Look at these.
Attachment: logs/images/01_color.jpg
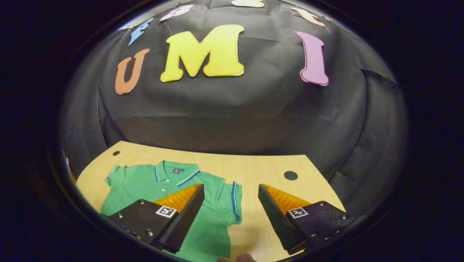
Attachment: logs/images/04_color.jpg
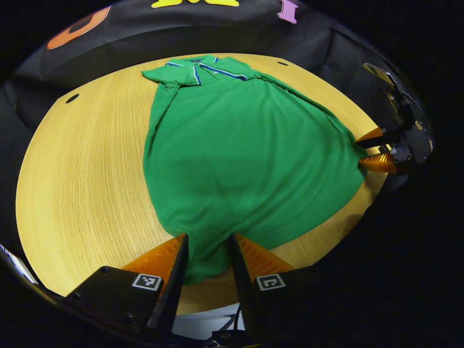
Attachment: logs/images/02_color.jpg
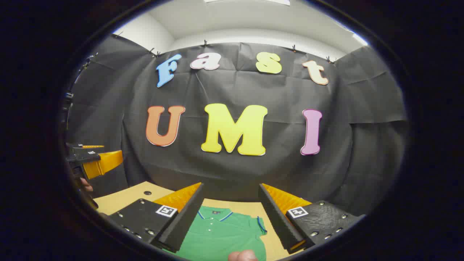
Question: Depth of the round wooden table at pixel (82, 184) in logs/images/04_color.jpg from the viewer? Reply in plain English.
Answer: The camera is 4.8 inches from the round wooden table at pixel (82, 184) in logs/images/04_color.jpg.

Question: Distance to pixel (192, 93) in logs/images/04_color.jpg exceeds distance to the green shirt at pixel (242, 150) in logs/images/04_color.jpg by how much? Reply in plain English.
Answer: I'd say 2.0 inches.

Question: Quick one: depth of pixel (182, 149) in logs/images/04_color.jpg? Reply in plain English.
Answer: The camera is 6.4 inches from pixel (182, 149) in logs/images/04_color.jpg.

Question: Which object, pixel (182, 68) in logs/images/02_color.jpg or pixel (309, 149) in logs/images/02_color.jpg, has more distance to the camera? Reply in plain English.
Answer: Pixel (182, 68) in logs/images/02_color.jpg is farther.

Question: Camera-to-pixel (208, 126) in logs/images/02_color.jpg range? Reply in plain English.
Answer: Pixel (208, 126) in logs/images/02_color.jpg sits about 25.5 inches away.

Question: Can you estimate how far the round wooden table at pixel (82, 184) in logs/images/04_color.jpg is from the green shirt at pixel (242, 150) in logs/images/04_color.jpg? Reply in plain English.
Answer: Around 8.0 inches.

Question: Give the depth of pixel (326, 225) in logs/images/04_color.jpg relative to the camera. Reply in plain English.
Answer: About 6.1 inches.

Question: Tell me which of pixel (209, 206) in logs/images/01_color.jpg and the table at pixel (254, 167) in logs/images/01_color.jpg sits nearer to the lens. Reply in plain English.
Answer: It looks like pixel (209, 206) in logs/images/01_color.jpg is nearer.

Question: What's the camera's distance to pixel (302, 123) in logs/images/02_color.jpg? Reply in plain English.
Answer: Close to 23.9 inches.

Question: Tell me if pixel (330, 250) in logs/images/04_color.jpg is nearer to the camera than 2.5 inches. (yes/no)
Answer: no

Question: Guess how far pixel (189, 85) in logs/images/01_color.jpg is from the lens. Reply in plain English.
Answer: Looks like 15.4 inches.

